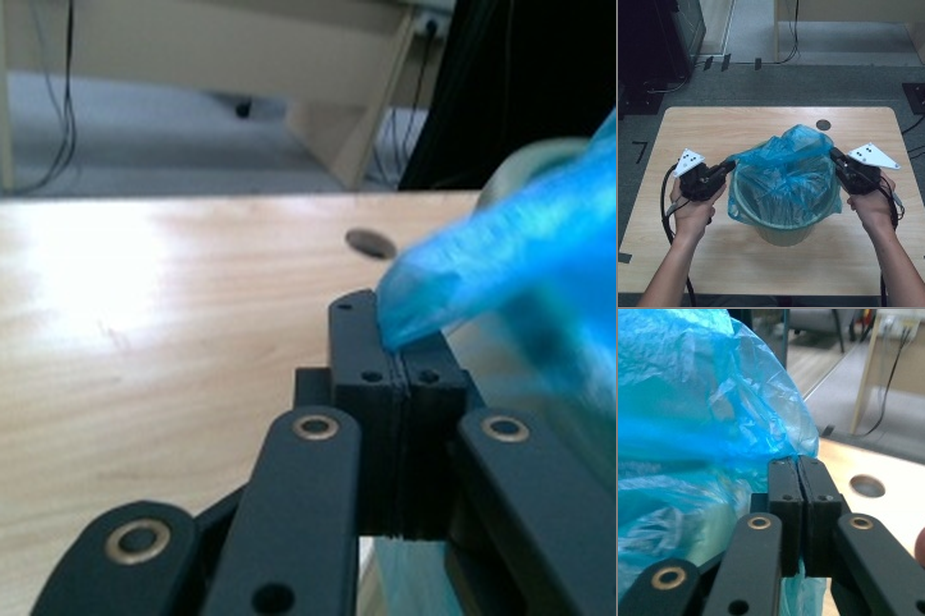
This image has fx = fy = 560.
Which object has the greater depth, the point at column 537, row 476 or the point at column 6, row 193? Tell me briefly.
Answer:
Looks like the point at column 6, row 193.
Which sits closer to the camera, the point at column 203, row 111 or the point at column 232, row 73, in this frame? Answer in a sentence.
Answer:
The point at column 232, row 73 is closer.
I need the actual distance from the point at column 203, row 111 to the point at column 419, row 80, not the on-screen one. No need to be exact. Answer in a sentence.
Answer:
They're about 3 feet apart.
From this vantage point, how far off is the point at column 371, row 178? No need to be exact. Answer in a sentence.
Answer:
It's roughly 7 feet from the lens.
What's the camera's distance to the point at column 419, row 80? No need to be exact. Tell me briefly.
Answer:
About 7 feet from the camera.
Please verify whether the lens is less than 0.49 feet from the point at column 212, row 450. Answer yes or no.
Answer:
no
